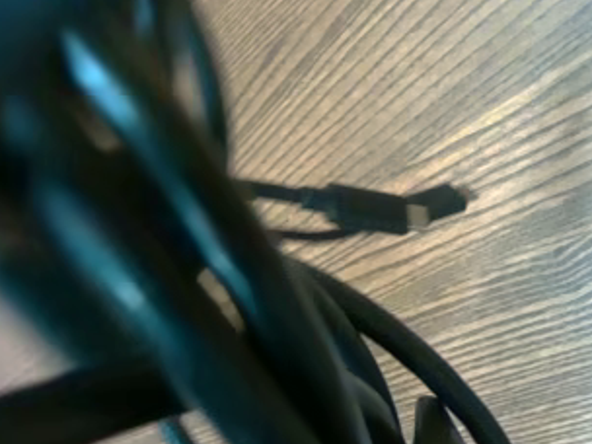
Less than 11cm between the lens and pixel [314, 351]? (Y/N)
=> Y
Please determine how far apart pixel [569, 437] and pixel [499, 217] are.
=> That's roughly 10.1cm.
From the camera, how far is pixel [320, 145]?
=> It's 37.5cm away.
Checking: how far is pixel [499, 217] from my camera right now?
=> Depth: 28.5cm.
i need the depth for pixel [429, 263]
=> It's 31.5cm away.
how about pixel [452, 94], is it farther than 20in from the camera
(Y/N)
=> N
